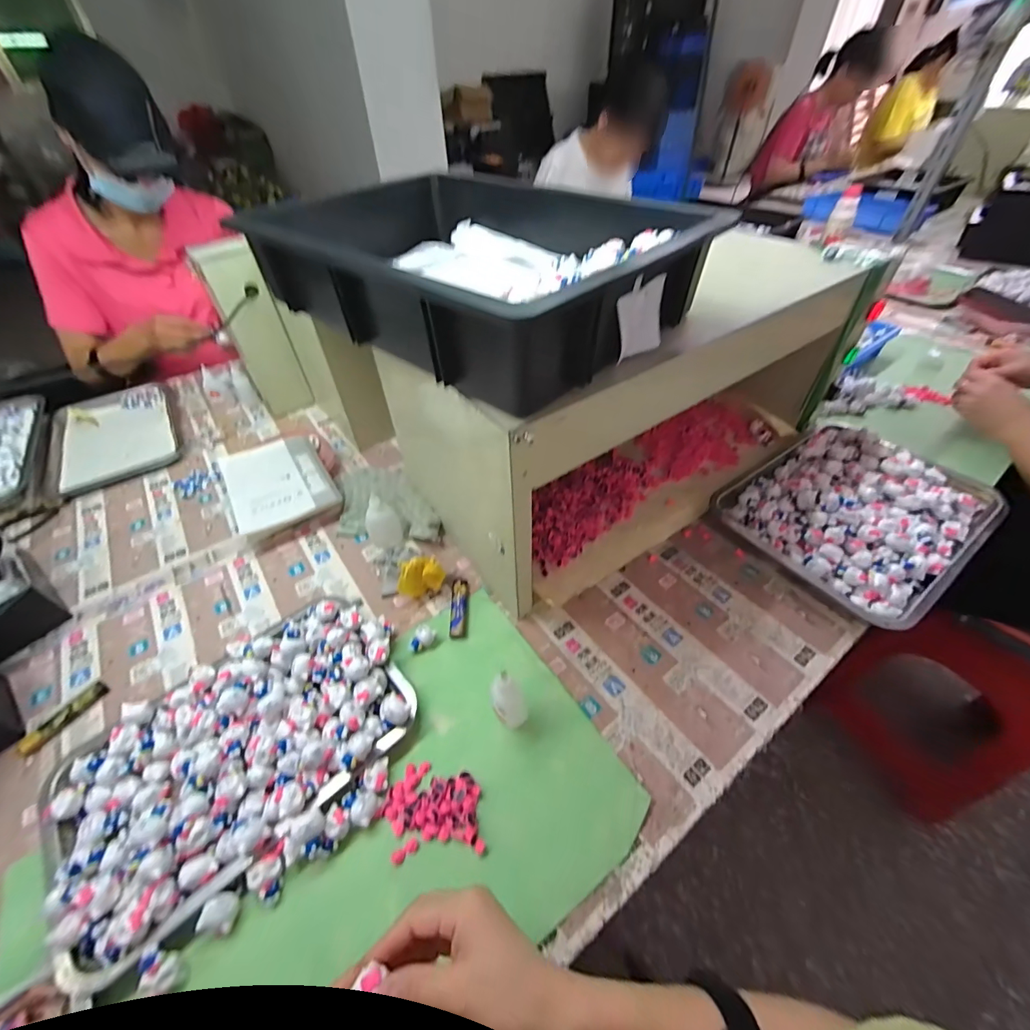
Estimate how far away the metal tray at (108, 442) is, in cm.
83.2
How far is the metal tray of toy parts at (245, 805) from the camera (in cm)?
43.2
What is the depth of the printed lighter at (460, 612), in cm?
54.3
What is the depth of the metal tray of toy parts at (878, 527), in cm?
60.5
